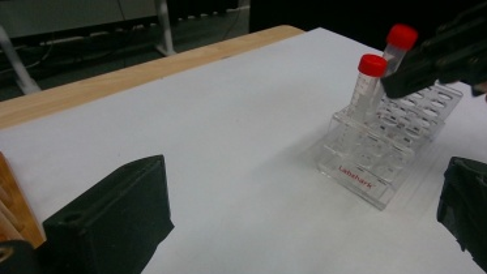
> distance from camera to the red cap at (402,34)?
Approx. 22.4 cm.
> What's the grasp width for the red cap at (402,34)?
Approx. 2.1 cm.
